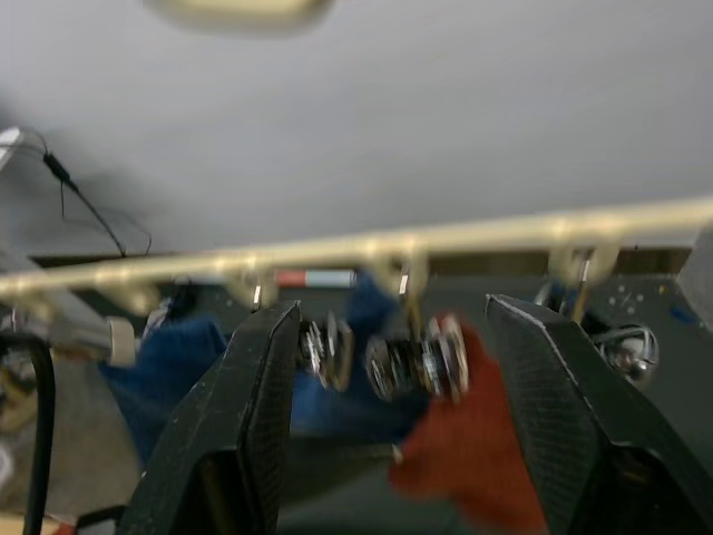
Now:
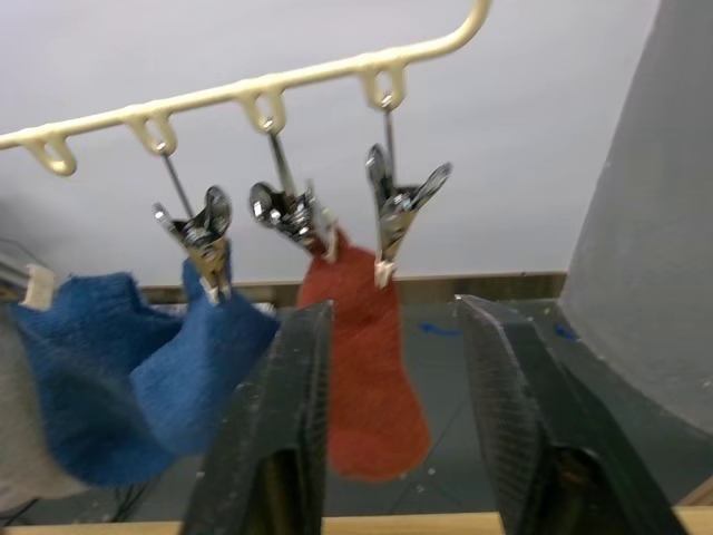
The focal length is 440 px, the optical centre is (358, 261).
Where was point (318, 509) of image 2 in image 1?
on the gripper
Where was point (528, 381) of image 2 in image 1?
on the gripper
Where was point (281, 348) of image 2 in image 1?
on the gripper
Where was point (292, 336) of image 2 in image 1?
on the gripper
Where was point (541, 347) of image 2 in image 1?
on the gripper
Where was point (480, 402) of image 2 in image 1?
on the gripper
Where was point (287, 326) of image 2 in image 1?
on the gripper
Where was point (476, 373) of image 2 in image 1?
on the gripper
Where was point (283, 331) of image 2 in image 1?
on the gripper
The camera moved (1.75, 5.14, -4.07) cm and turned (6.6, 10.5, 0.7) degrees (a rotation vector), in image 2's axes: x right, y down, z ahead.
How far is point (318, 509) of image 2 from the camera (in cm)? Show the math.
Same point in image 1: it moves with the camera, so can't triangulate
Depth by eye ≈ 7.0 cm
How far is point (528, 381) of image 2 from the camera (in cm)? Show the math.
Same point in image 1: it moves with the camera, so can't triangulate
Depth by eye ≈ 6.8 cm
